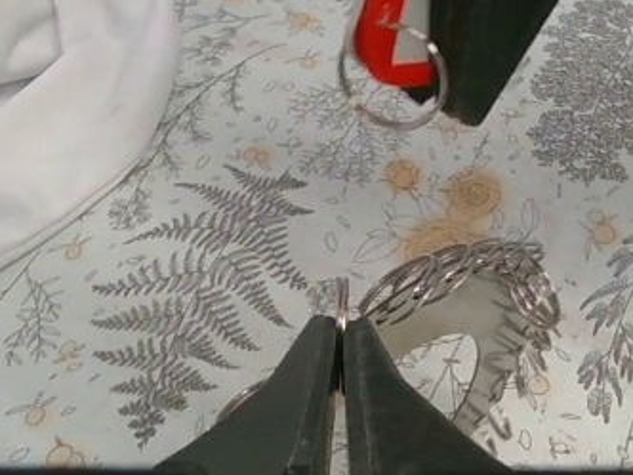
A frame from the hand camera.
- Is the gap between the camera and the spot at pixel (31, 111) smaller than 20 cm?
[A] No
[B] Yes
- A
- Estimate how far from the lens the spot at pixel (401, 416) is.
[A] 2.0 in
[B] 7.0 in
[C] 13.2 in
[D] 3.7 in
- D
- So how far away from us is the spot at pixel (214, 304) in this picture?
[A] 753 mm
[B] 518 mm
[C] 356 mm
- C
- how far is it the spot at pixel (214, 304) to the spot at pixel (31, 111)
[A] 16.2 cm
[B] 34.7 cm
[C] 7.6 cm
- A
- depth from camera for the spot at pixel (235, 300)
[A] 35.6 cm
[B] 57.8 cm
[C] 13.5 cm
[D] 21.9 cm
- A
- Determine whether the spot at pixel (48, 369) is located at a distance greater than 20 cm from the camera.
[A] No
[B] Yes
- B
